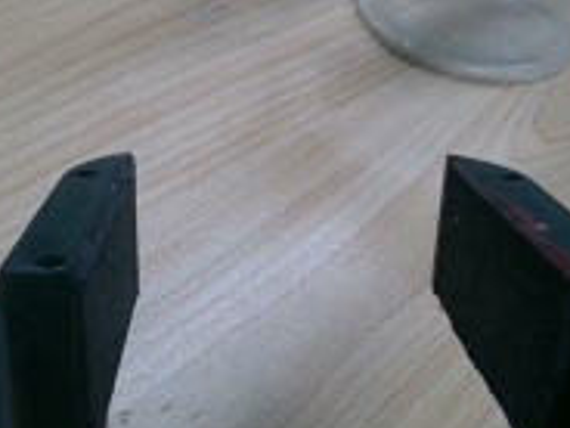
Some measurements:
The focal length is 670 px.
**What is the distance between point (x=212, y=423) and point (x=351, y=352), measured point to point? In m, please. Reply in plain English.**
Between point (x=212, y=423) and point (x=351, y=352), the distance is 0.034 meters.

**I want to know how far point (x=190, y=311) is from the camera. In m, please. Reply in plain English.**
The range from the camera to point (x=190, y=311) is 0.149 meters.

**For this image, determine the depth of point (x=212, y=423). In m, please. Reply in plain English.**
The distance between the lens and point (x=212, y=423) is 0.133 meters.

